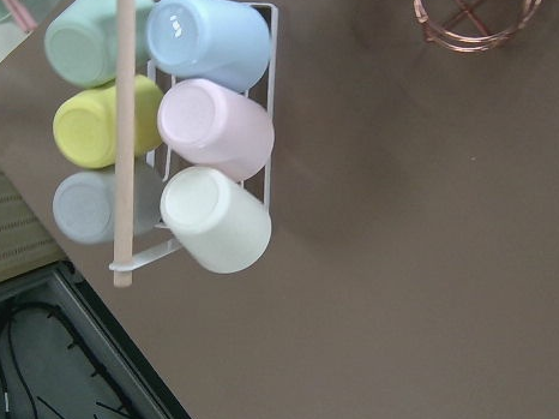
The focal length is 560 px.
1. Tell me how far into the scene the point at (436, 298) sits, measured from the camera.
About 564 millimetres.
2. Tell me how far into the scene the point at (281, 119) sits, measured from the camera.
About 552 millimetres.
3. Tell me how far into the scene the point at (451, 199) sits, measured from the camera.
About 537 millimetres.
4. Tell me how far into the scene the point at (534, 203) sits, measured from the camera.
About 521 millimetres.
5. Tell me how far into the scene the point at (220, 13) sits, measured from the camera.
About 390 millimetres.
6. Tell me how far into the scene the point at (289, 294) sits, measured from the camera.
About 598 millimetres.
